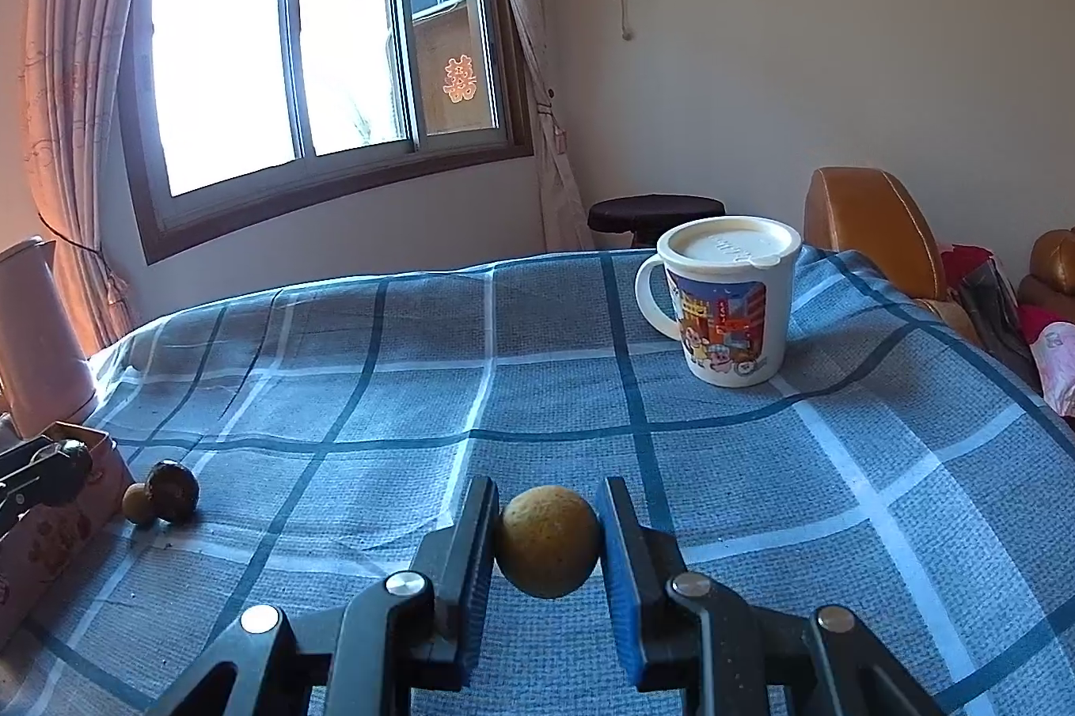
Width of the dull yellow round fruit at <547, 543> greater than 0.012 m? Return a boolean.
Answer: True
Looking at this photo, what's the depth of the blue checked bench cloth?
Answer: 0.184 m
